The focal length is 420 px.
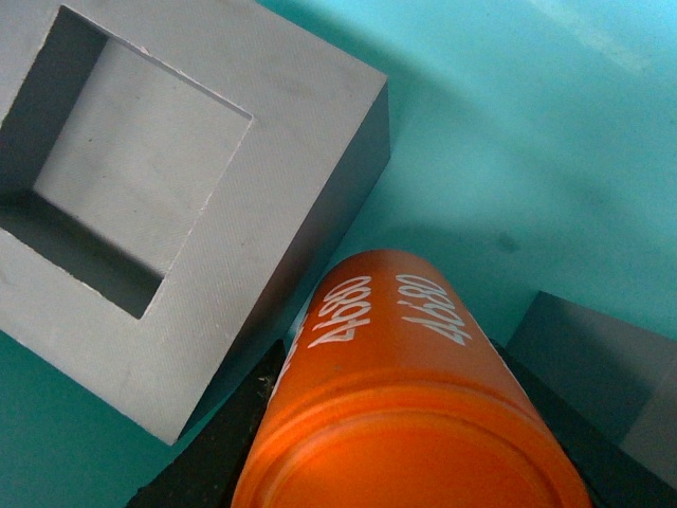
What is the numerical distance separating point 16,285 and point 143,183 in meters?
0.034

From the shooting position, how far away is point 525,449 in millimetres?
54

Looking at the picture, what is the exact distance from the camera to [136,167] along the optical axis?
0.330ft

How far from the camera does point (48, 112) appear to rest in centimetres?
9.7

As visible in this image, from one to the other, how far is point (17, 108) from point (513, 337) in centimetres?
15.4

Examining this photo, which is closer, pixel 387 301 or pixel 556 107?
pixel 387 301

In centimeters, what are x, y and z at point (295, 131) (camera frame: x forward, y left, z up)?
(8.1, 0.8, 2.4)

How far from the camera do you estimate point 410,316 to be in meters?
0.074

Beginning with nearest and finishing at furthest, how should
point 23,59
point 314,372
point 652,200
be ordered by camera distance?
1. point 314,372
2. point 23,59
3. point 652,200

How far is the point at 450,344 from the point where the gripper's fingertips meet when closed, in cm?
3.6

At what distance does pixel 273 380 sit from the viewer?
0.262 feet

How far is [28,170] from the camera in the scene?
0.101 m

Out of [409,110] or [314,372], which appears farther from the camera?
[409,110]

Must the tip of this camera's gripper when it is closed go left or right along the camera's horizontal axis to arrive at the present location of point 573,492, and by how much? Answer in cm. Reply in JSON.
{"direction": "right", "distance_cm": 2.3}

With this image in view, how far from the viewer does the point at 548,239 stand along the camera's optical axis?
14.7 centimetres

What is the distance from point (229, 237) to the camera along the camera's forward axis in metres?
0.083

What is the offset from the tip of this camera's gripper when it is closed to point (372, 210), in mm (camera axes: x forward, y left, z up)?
(53, -4, 40)

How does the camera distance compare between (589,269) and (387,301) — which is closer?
(387,301)

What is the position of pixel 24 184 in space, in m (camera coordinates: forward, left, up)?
(0.102, 0.077, 0.018)

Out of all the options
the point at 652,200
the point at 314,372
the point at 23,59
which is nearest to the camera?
the point at 314,372

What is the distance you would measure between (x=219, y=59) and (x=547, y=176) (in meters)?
0.117

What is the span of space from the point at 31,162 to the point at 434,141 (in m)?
0.121

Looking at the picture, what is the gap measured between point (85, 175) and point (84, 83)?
2.2 centimetres

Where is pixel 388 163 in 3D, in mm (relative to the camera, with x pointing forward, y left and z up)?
(153, -18, 35)

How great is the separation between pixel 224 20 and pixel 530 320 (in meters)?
0.123

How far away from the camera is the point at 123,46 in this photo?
9.8 cm

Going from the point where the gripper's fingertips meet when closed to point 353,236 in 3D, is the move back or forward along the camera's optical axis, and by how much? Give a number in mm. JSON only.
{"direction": "forward", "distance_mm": 54}
